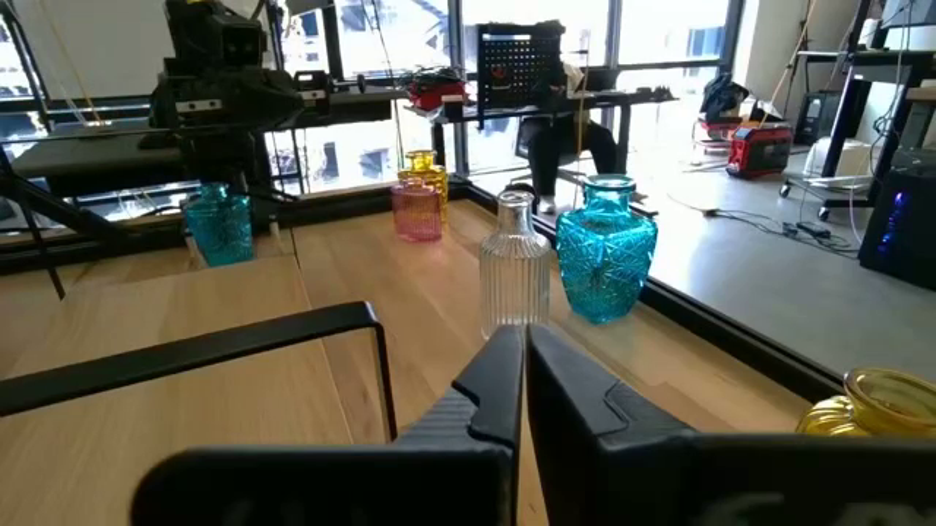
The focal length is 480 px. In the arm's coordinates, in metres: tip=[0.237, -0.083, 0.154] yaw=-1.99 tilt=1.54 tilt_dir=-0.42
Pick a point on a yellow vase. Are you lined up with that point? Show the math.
Yellow vase: pixel (885, 408)
Going straight down, the gripper lands: below the image
Gap right in the image ≈ 0.145 m
Gap up in the image ≈ 0.055 m
Image right, in the arm's axes = (cos(yaw), sin(yaw)) = (cos(-1.99), sin(-1.99)) = (-0.407, -0.913)
Image up, in the arm's axes = (-sin(yaw), cos(yaw)) = (0.913, -0.407)
Move = gap right × image right + gap up × image up = 0.145 × (-0.407, -0.913) + 0.055 × (0.913, -0.407) = (-0.009, -0.155) m
Target = tip + move = (0.237, -0.083) + (-0.009, -0.155) = (0.228, -0.238) m
Distance to move = √((-0.009)² + (-0.155)²) = 0.155 m
Lined up (within 0.02 m)? 0.155 ≥ 0.02, so no
